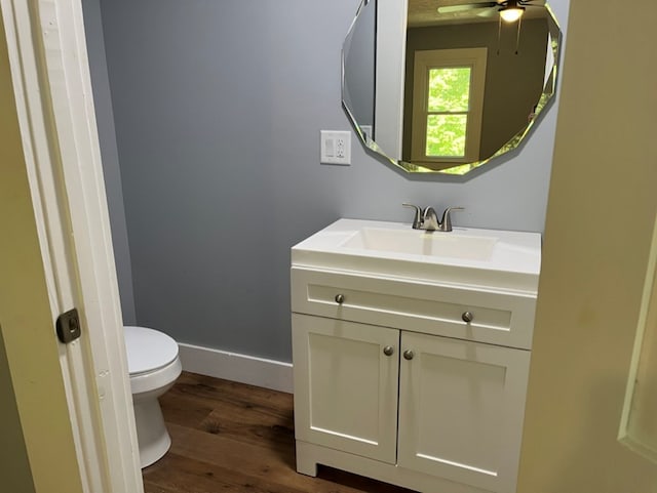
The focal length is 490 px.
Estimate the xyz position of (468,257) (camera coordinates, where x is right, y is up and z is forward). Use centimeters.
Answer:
(50, -4, 177)

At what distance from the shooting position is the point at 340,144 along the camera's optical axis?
1.96 meters

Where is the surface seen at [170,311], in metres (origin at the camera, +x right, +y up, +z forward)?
(-0.81, -0.33, 2.51)

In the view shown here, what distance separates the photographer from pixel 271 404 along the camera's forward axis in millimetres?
2256

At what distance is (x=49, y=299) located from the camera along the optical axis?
783mm

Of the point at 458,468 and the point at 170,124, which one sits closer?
the point at 458,468

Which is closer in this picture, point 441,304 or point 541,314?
point 541,314

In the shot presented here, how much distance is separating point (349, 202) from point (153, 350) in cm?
96

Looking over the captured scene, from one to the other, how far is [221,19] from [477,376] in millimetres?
1685

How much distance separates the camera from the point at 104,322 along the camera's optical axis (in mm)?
887

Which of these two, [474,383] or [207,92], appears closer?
[474,383]

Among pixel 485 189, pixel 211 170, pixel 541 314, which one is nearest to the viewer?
pixel 541 314

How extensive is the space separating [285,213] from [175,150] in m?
0.61

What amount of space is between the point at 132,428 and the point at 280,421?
1.20 meters

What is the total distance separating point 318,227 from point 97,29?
53.0 inches

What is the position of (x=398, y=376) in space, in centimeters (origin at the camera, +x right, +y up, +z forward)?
(22, -41, 155)

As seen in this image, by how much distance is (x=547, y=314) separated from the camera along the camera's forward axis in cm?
51

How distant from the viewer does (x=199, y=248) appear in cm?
234

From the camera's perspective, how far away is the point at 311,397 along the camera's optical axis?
5.60 ft

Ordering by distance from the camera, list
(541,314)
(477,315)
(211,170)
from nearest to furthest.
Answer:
(541,314) < (477,315) < (211,170)

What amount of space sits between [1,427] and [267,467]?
1.12 metres

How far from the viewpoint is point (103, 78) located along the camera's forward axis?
7.45ft

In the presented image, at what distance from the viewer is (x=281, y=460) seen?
1.89 meters
